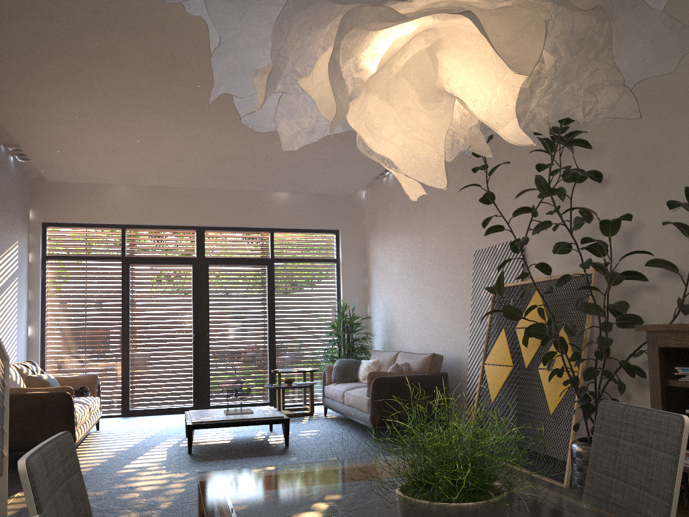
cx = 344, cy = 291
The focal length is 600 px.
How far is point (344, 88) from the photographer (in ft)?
3.68

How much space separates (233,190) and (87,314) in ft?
9.59

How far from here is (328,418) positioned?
8234 millimetres

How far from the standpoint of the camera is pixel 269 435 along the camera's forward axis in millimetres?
6962

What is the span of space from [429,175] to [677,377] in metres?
3.09

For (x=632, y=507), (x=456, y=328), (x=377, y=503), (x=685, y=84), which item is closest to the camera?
(x=377, y=503)

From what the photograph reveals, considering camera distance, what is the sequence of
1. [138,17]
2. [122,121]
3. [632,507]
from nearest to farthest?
[632,507], [138,17], [122,121]

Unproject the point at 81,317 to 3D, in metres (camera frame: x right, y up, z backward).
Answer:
(-3.94, -0.39, -8.92)

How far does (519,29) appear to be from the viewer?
3.38ft

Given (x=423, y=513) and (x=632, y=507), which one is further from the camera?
(x=632, y=507)

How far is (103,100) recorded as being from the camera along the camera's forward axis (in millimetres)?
5648

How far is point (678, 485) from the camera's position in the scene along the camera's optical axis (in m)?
1.58

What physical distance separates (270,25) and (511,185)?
4920 mm

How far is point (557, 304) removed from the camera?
200 inches

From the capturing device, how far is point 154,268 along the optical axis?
9.26 metres

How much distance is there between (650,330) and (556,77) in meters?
2.59

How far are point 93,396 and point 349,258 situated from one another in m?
4.49

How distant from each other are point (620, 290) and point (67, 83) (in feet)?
16.1

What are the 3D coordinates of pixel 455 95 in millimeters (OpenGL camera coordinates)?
(221, 391, -1190)

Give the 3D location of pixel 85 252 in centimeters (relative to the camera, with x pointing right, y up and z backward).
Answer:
(-392, 58, -900)

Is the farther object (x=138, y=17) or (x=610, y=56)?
(x=138, y=17)

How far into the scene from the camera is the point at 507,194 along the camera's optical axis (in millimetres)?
5822

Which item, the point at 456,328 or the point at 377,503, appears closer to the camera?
the point at 377,503
